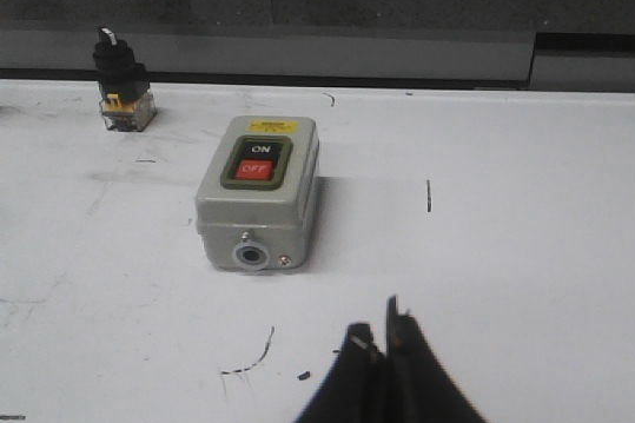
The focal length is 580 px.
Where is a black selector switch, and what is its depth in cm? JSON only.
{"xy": [120, 83], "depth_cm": 43.7}
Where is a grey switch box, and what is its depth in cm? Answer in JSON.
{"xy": [257, 190], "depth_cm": 31.0}
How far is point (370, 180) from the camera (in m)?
0.41
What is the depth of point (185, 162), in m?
0.43
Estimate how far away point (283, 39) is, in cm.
50.9
